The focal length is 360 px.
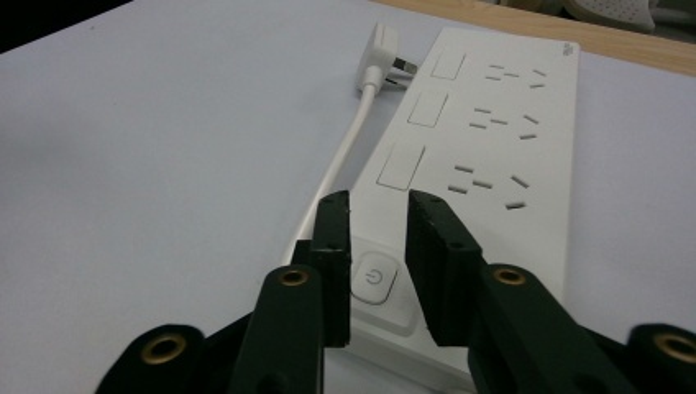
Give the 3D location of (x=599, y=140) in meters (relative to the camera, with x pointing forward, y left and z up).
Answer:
(0.199, -0.142, 0.032)

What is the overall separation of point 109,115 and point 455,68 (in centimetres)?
23.6

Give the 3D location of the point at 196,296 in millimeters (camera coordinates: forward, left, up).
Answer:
(154, 66, -43)

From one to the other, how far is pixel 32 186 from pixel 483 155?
0.252 meters

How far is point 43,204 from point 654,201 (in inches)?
12.50

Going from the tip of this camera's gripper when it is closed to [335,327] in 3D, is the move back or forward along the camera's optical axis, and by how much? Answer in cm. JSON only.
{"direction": "back", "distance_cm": 3.5}

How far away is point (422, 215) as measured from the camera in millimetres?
85

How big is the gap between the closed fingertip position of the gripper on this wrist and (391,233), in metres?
0.028

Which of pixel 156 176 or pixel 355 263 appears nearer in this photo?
pixel 355 263

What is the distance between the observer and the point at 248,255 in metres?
0.166

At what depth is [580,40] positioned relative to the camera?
1.010 feet

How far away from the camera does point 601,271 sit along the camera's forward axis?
5.83 inches

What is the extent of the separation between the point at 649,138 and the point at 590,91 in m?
0.049

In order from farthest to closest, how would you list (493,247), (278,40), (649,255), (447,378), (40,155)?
(278,40) → (40,155) → (649,255) → (493,247) → (447,378)

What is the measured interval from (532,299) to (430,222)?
0.027 meters

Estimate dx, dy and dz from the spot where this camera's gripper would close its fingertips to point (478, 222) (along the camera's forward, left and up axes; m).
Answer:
(0.026, -0.042, -0.003)

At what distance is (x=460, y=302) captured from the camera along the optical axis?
0.073 meters

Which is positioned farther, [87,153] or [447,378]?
[87,153]

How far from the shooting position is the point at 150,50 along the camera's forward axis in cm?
31.2

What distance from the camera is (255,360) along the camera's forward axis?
5.1cm

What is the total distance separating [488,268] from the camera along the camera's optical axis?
70 millimetres

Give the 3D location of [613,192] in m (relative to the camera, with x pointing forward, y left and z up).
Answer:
(0.174, -0.131, 0.002)

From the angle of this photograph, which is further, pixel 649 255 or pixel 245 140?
pixel 245 140

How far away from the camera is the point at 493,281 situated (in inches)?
2.59

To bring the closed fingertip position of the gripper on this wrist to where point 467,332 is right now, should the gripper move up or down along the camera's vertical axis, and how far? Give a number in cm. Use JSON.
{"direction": "down", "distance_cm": 2.2}

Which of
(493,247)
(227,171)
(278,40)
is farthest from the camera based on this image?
(278,40)

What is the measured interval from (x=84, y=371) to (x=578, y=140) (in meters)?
0.260
